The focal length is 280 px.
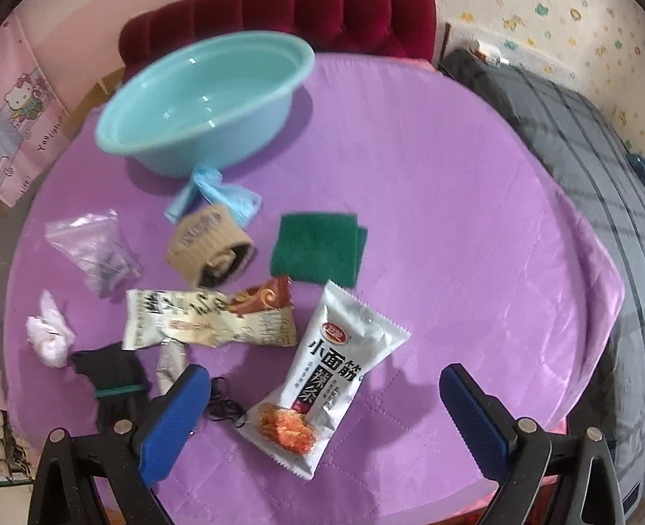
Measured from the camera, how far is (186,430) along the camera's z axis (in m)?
0.078

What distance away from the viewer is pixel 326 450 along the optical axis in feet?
0.586

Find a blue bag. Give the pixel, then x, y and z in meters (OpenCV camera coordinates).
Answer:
(215, 194), at (-0.101, -0.066, 0.245)

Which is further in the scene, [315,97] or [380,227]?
[315,97]

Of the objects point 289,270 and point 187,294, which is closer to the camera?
point 187,294

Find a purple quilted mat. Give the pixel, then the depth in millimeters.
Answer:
(446, 243), 251 millimeters

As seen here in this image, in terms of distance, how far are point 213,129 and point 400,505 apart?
33.8 centimetres

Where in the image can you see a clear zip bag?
(93,250)

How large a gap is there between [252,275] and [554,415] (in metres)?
0.332

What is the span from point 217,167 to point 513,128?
0.972 metres

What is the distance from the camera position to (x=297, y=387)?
15.9 cm

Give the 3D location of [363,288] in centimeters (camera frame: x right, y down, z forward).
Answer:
(3.4, 2.1, 23.1)

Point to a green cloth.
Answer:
[317, 250]

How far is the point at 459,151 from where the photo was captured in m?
0.304

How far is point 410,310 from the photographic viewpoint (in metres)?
0.226

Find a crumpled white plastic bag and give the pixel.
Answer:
(50,339)

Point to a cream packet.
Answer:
[206, 318]

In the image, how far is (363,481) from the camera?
0.169 meters

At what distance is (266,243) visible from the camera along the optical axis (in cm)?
24.9

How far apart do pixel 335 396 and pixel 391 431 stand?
0.244 ft

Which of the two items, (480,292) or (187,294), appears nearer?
(187,294)

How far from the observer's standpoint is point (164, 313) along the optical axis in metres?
0.195

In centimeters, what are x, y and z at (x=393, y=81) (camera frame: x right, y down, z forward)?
(11.2, -29.8, 37.5)
